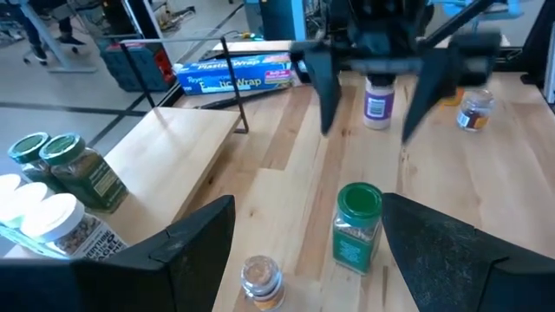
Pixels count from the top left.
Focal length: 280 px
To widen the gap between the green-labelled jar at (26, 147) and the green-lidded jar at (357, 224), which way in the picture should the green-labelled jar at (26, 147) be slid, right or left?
Left.
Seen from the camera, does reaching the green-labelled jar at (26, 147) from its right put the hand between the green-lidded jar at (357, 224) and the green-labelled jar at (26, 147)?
Yes.
